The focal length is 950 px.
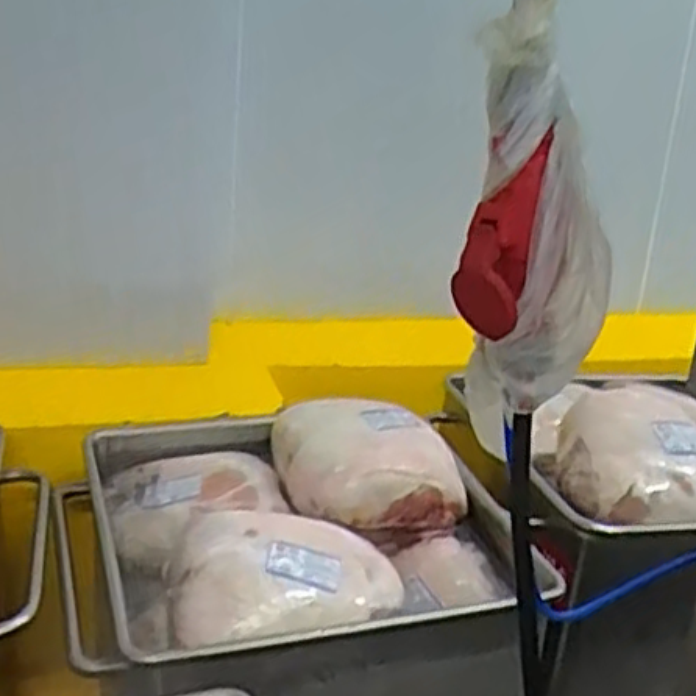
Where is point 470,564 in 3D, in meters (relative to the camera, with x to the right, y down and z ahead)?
(0.195, 0.344, 1.524)

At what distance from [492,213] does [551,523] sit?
100.6 cm

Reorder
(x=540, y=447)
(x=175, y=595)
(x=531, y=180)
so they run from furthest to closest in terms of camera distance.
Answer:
(x=540, y=447) → (x=175, y=595) → (x=531, y=180)

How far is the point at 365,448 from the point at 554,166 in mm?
1040

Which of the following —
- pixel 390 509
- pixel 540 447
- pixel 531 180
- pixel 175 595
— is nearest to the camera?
pixel 531 180

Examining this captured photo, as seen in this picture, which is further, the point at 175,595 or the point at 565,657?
the point at 565,657

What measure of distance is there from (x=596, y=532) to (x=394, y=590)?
1.201ft

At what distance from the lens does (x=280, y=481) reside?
1.672 m

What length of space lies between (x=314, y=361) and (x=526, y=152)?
1.528 m

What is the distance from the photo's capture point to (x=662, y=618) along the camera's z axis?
155.2 cm

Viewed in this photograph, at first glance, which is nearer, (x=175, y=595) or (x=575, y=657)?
(x=175, y=595)

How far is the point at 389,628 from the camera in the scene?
1320 millimetres

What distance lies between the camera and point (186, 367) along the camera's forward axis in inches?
79.75

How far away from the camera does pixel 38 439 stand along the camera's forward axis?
5.903ft

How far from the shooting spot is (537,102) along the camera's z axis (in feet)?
2.036

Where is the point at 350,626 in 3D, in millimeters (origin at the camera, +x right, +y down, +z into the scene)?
(3, 378, 1302)

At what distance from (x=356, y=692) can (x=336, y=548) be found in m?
0.198

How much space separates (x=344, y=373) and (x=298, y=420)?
0.427m

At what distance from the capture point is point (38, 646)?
1.581 metres

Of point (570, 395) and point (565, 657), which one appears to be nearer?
point (565, 657)

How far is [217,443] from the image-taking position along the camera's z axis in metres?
1.752

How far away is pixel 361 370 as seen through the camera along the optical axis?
2126mm

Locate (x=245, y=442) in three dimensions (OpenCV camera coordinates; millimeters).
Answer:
(-190, 175, 1762)
